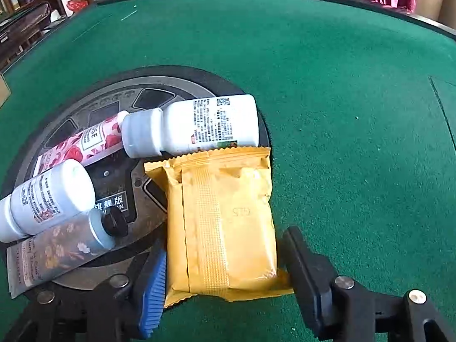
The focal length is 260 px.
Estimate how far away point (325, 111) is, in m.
0.181
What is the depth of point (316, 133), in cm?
16.8
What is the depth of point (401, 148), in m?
0.154
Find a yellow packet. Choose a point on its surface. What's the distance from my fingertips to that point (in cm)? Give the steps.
Where the fingertips would meet: at (230, 237), depth: about 12.9 cm
Yellow packet: at (222, 251), depth: about 9.8 cm
Forward = object depth - fingertip depth = 9.8 - 12.9 = -3.1 cm
Right of the fingertips: about -0.3 cm
Down from the fingertips: about -0.3 cm
Straight-line distance = sqrt(forward^2 + right^2 + down^2) = sqrt((-3.1)^2 + (-0.3)^2 + (-0.3)^2) = 3.1 cm
